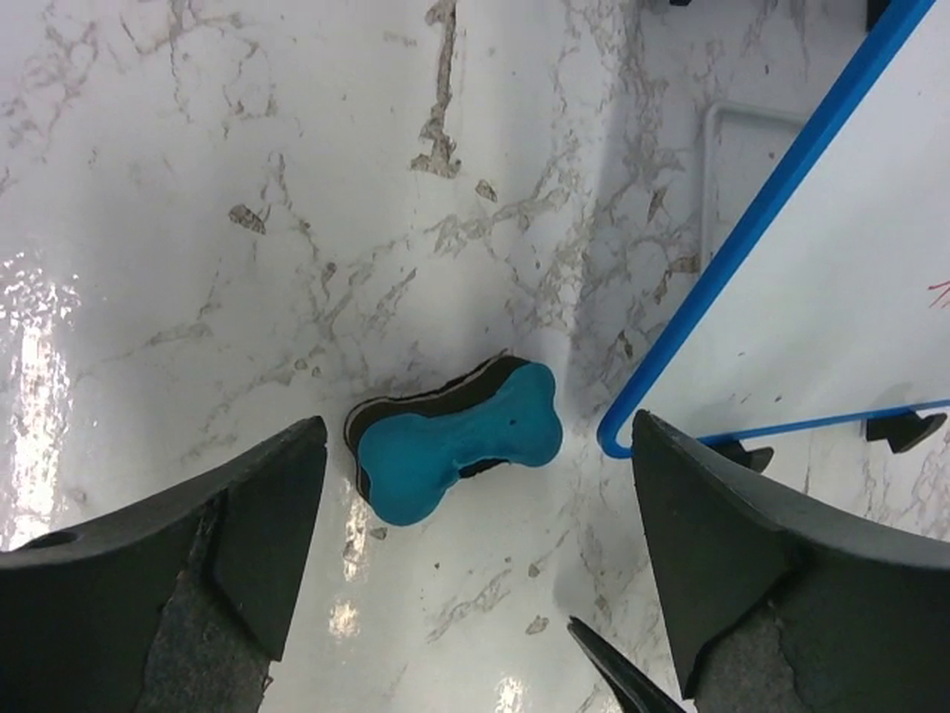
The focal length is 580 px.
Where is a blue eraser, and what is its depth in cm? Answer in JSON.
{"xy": [493, 416], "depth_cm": 19.2}
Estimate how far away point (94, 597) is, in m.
0.062
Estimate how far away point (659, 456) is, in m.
0.126
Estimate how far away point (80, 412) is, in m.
0.154
